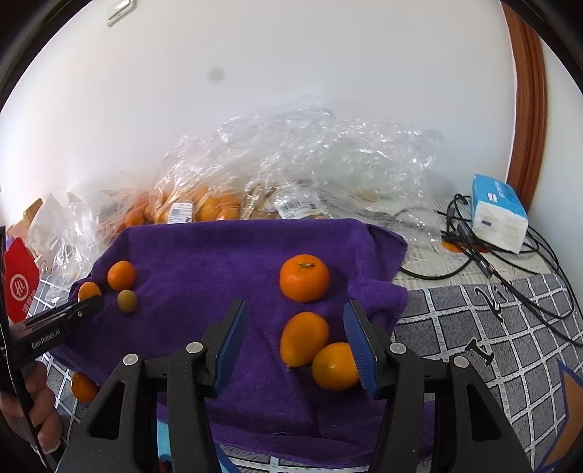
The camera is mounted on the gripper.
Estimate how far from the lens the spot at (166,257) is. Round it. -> approx. 26 cm
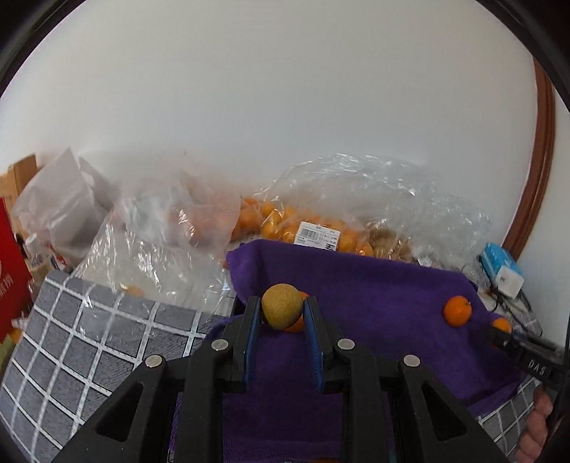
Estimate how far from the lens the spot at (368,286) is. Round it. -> approx. 25 cm
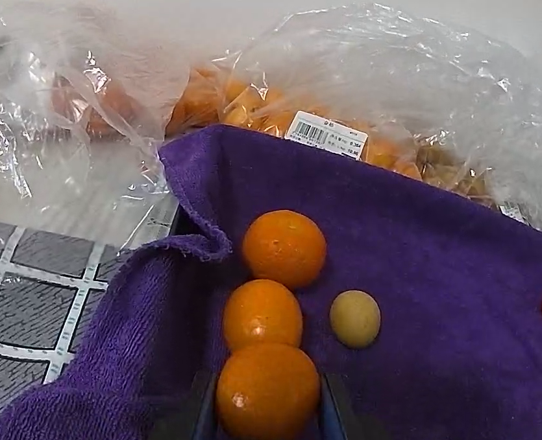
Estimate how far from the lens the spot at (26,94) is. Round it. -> approx. 20 cm
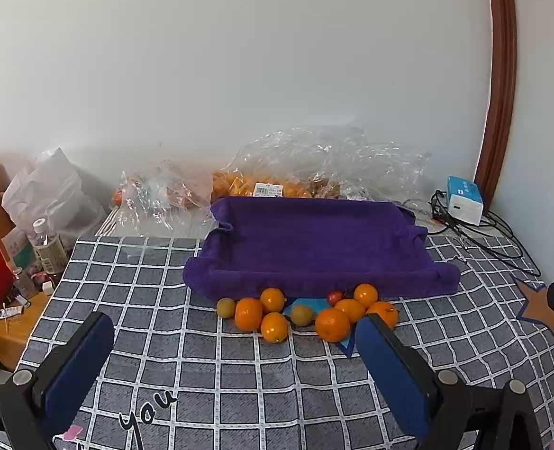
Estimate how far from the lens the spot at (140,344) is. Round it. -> approx. 29 cm
